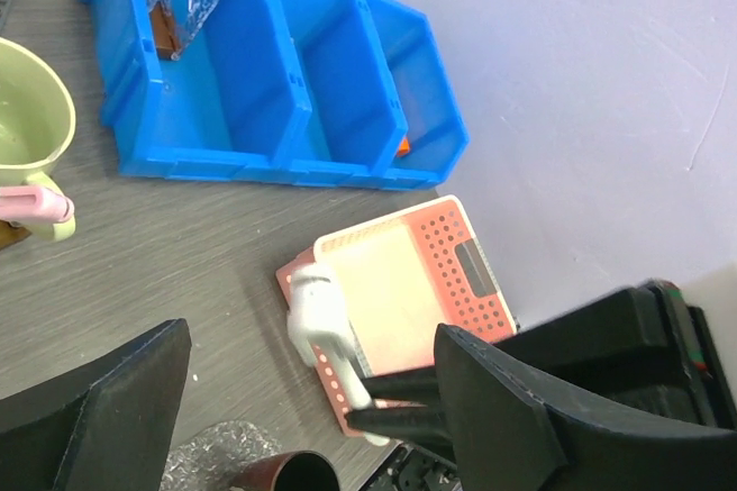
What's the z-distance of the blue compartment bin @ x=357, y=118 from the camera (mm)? 595 mm
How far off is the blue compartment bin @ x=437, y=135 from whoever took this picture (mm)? 689 mm
